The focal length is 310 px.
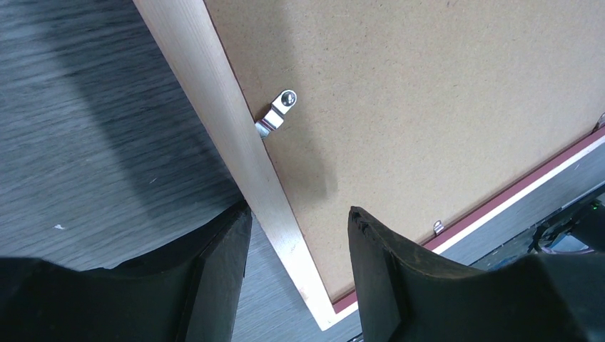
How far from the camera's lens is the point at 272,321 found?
0.762 ft

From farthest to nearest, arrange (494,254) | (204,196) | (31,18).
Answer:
(494,254) → (204,196) → (31,18)

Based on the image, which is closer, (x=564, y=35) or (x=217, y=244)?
(x=217, y=244)

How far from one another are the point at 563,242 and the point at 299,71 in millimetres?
586

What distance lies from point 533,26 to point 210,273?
0.202m

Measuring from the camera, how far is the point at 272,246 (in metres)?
0.163

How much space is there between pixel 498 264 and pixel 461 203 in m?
0.281

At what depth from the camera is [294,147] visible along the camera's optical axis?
0.459 ft

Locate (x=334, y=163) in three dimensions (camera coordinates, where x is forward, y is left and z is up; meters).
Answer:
(0.157, -0.017, 0.004)

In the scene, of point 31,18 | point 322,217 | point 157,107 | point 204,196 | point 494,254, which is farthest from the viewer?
point 494,254

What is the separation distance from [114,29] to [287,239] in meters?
0.120

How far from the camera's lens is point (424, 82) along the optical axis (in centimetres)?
15.3

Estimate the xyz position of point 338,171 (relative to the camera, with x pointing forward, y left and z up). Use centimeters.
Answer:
(16.2, -1.9, 0.0)

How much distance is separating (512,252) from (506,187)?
239mm

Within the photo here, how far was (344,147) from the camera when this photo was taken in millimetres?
154

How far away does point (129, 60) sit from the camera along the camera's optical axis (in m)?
0.093

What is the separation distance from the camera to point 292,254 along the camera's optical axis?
6.90 inches

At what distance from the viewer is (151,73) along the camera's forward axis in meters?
0.098

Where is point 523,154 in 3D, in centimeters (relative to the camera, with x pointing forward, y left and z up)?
(25.4, -18.4, 1.4)

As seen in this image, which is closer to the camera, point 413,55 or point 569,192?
point 413,55

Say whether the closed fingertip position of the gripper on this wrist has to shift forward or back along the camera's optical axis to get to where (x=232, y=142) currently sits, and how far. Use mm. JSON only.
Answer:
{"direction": "back", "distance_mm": 31}

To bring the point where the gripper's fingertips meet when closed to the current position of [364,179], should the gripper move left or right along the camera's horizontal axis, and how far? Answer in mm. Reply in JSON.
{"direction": "right", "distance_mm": 38}

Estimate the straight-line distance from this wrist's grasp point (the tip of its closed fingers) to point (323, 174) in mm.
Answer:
24

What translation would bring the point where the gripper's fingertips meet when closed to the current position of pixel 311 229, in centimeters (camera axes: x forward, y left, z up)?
(2.9, -0.8, -1.5)

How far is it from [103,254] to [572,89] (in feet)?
1.042

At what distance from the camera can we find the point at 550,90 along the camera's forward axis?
21.5 cm

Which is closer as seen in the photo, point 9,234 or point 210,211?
point 9,234
